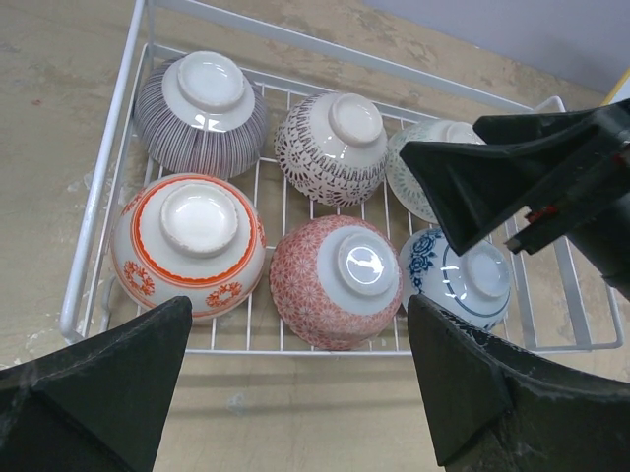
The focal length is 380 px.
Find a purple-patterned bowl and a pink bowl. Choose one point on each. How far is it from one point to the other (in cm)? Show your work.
Purple-patterned bowl: at (200, 113), depth ≈ 28.2 cm
Pink bowl: at (336, 275), depth ≈ 27.6 cm
Offset in the image plane ≈ 15.6 cm
Depth offset = 28.2 - 27.6 = 0.6 cm
Straight-line distance = √(offset in the image plane² + depth offset²) = √(15.6² + 0.6²) = 15.6 cm
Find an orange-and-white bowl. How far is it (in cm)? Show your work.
Pixel: (189, 235)
Edges: (114, 230), (264, 259)
Size in pixels = √((264 - 114)² + (259 - 230)²) = 153 px
True size ≈ 10.2 cm
Depth = focal length · true size / size in pixels = 380 · 10.2 / 153 = 25.3 cm
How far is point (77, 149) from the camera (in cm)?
32.9
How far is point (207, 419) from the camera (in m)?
0.301
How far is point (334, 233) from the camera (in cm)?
29.4
